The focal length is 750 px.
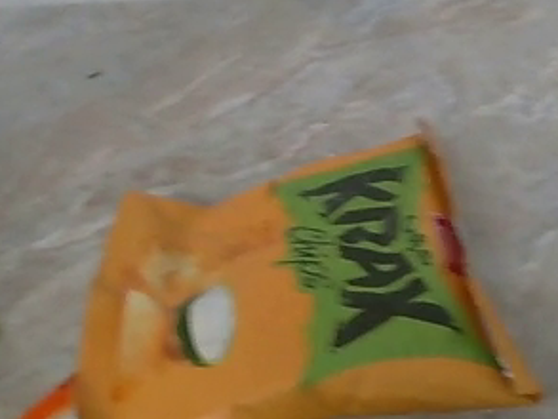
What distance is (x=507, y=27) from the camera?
442 mm

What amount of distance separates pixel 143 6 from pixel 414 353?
1.398 ft

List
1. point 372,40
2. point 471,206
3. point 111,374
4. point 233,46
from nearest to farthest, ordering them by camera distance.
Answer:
point 111,374, point 471,206, point 372,40, point 233,46

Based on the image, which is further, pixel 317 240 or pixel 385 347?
pixel 317 240

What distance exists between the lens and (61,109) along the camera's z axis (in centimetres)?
53.8

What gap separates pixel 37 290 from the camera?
0.42 metres

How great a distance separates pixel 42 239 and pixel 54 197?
0.04m

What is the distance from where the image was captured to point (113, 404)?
29.5 cm

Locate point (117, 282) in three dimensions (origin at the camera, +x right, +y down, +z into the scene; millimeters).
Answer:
(-70, 32, 333)

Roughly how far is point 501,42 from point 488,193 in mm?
121

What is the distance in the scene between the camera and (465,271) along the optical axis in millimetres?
297

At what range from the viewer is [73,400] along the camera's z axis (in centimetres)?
29.9

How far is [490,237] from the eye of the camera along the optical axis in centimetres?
34.1

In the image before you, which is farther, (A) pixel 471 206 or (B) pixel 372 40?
(B) pixel 372 40

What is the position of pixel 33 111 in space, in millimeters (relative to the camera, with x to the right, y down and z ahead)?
(-173, -70, 548)

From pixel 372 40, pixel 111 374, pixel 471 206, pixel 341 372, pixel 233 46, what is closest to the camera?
pixel 341 372

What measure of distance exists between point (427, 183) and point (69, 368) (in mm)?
195

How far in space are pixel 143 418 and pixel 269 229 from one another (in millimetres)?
97

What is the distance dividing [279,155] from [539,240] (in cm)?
16.1

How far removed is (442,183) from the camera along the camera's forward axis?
1.111ft

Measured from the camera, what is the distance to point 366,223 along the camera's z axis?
321 mm

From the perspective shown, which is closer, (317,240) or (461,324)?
(461,324)

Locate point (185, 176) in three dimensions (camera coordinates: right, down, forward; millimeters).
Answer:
(-53, -19, 443)
